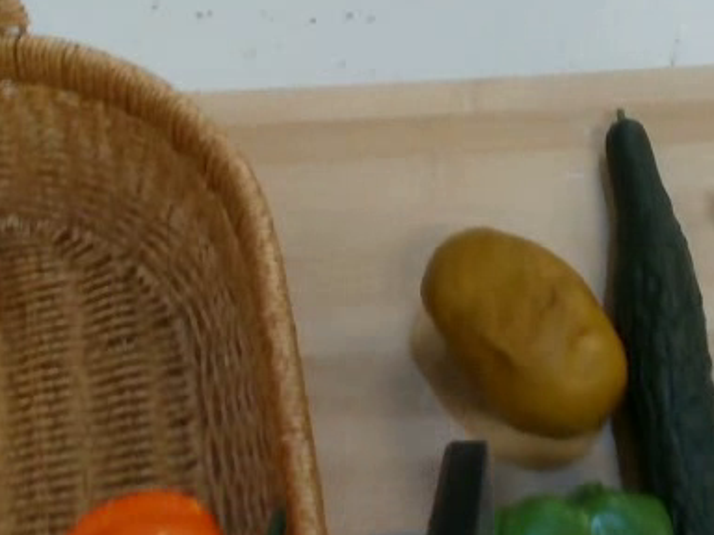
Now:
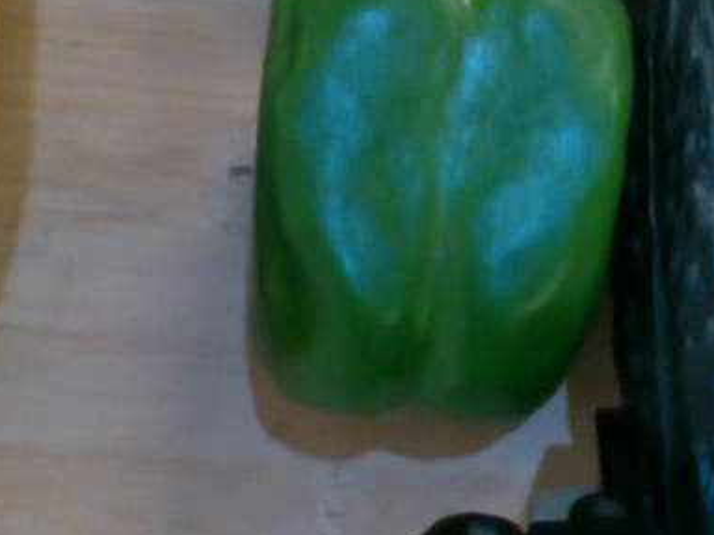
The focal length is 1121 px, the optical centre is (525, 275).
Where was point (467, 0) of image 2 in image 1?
[579, 524]
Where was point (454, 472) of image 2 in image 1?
out of view
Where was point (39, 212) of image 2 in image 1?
out of view
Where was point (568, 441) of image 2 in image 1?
out of view
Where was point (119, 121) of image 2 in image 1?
out of view
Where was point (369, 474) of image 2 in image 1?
out of view
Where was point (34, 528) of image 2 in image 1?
out of view
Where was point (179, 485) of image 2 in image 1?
out of view
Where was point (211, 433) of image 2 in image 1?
out of view
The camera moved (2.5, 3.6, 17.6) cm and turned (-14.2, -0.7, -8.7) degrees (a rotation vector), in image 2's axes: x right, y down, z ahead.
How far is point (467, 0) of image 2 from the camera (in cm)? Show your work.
In image 1: (579, 524)
Lens distortion: small
Without the rotation = (579, 524) rotated by (14.2, 0.7, 8.7) degrees = (575, 249)
Shift in y = 249 - 0 = 249 px
Pixels from centre = 249 - 275 = -26 px
Depth = (focal length · move down - pixels from centre · move ahead) / shift = (1121 · 3.6 - (-26) · 17.6) / 249 = (4035.6 - (-457.6)) / 249 = 4493.2 / 249 = 18.0 cm
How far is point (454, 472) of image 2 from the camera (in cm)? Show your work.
In image 1: out of view, so can't triangulate
Depth ≈ 23.2 cm
